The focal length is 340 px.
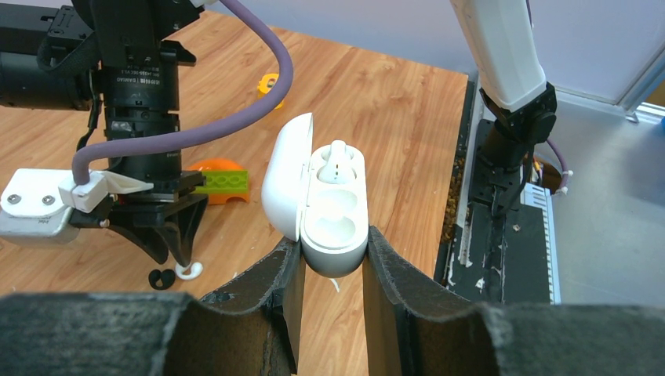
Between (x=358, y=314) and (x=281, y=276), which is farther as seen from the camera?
(x=358, y=314)

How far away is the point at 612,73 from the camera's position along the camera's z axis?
66.2cm

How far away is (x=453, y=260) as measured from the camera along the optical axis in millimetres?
415

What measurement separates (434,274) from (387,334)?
0.351m

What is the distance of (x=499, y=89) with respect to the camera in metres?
0.390

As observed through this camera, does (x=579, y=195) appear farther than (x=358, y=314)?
Yes

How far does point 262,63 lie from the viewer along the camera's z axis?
67.5 cm

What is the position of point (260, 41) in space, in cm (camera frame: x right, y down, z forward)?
(-16.9, -32.6, 73.2)

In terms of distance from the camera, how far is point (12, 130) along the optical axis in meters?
0.490

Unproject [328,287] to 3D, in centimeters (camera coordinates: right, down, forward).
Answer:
(-1.2, 10.7, 37.6)

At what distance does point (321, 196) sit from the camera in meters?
0.127

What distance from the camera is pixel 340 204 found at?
125 millimetres

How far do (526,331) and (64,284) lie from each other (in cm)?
44.9

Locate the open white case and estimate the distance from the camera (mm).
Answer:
[335, 224], 118 mm

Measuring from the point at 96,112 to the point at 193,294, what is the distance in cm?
19.8

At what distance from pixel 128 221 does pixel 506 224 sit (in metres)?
0.436

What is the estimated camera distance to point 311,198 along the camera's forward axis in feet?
0.412

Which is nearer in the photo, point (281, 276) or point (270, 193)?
point (281, 276)
